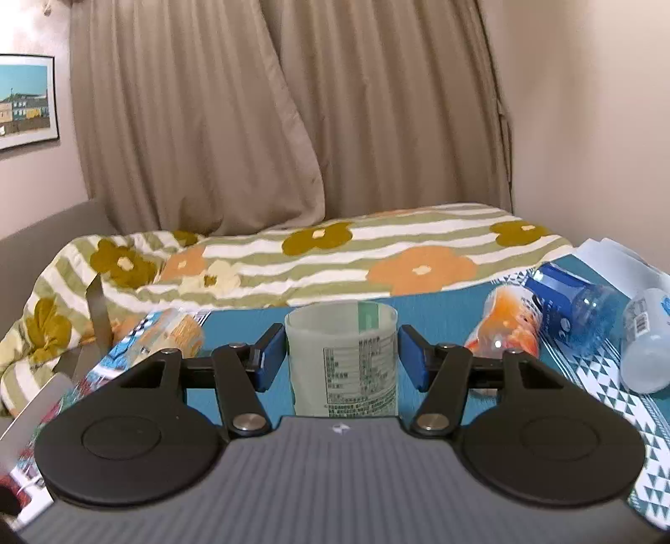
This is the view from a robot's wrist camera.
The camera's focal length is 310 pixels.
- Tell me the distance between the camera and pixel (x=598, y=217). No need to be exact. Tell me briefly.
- It's 715mm away.
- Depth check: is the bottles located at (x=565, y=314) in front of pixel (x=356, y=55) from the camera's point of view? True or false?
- true
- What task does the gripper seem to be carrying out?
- Grasping a whitish plastic container
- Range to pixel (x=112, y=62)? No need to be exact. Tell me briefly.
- Looks like 1092mm.
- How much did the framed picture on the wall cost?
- The photo can't tell us what the framed picture cost.
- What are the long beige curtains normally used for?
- Blocking light and giving privacy
